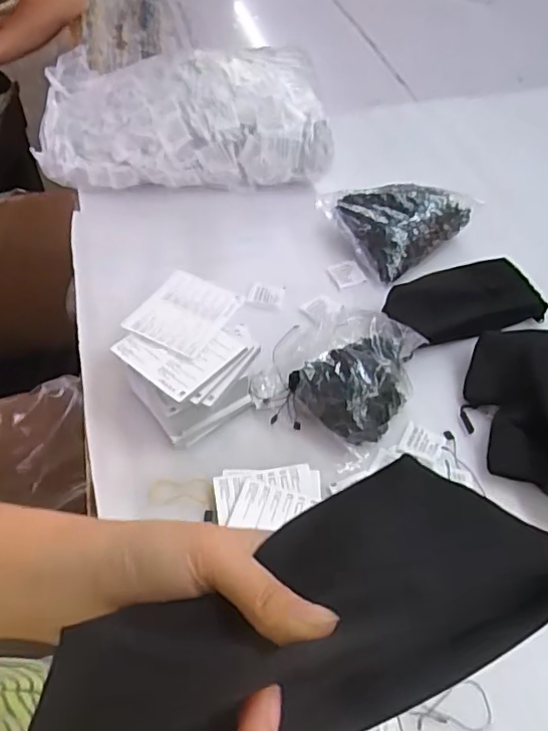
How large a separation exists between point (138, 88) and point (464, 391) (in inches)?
24.63

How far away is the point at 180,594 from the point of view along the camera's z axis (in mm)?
224

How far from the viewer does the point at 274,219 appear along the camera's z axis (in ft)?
2.531

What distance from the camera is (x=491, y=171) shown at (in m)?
1.062

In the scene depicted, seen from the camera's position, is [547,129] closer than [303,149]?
No

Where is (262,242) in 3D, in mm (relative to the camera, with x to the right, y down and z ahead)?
(-15, -161, 758)

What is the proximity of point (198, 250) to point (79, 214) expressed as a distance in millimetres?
198

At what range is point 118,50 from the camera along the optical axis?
1.202m

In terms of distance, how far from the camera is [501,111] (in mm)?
985

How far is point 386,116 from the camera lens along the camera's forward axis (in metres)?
1.006

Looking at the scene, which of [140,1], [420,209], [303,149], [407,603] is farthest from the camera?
[140,1]

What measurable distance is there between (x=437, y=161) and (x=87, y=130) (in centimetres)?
61.1

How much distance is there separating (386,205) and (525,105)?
1.444 ft

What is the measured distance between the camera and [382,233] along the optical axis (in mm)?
732

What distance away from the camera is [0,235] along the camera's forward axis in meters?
1.219

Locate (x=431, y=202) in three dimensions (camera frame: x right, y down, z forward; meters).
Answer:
(0.199, -0.207, 0.737)

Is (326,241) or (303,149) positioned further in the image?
(303,149)

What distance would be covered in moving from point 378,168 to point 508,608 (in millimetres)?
1008

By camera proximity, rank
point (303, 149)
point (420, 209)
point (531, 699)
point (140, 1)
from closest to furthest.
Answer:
1. point (531, 699)
2. point (420, 209)
3. point (303, 149)
4. point (140, 1)

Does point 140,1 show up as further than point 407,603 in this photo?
Yes

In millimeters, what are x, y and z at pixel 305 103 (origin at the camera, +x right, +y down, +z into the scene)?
(46, -385, 852)

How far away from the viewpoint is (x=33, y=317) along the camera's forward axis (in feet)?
4.409

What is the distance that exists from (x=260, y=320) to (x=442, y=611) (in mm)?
532
